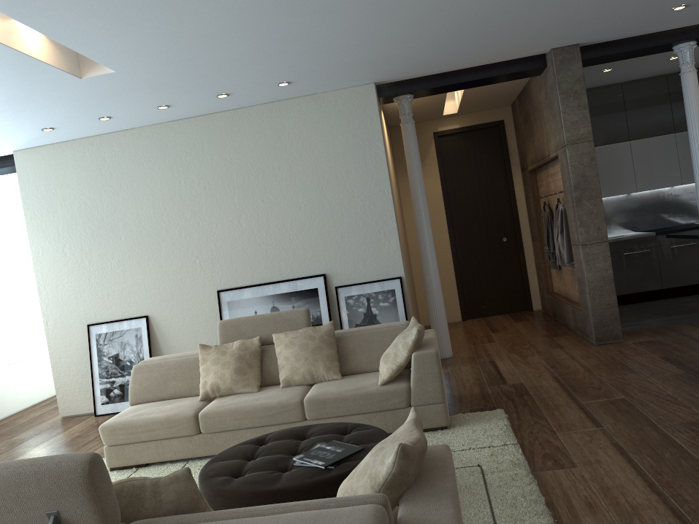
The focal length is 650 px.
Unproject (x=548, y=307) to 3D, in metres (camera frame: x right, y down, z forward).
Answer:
(2.72, 0.62, 8.84)

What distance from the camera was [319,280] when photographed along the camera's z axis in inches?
266

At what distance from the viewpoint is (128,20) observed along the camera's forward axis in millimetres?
4005

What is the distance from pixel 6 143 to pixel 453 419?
17.4 feet

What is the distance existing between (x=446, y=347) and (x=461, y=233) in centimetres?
289

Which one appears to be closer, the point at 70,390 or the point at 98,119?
the point at 98,119

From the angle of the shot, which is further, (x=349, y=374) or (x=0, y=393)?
(x=0, y=393)

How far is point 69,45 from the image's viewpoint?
14.0ft

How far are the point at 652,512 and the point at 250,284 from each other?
473 centimetres

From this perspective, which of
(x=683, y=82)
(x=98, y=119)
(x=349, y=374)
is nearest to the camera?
(x=349, y=374)

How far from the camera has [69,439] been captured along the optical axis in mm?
6120

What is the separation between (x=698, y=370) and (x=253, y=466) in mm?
3662

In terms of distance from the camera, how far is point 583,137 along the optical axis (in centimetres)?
642

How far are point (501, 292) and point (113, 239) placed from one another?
5.47 m

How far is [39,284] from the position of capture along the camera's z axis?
7147 millimetres

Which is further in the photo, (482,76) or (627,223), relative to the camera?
(627,223)

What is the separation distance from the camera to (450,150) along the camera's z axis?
9.54m

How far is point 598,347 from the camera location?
6.40 meters

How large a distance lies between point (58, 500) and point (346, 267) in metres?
5.01

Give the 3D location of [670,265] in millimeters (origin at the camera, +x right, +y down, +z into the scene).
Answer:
(4248, 44, 8559)

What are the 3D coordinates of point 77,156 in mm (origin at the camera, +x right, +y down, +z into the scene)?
(-2953, -1144, 7026)

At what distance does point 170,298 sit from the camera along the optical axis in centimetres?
699

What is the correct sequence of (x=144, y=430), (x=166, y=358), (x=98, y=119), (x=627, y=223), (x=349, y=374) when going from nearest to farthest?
(x=144, y=430), (x=349, y=374), (x=166, y=358), (x=98, y=119), (x=627, y=223)
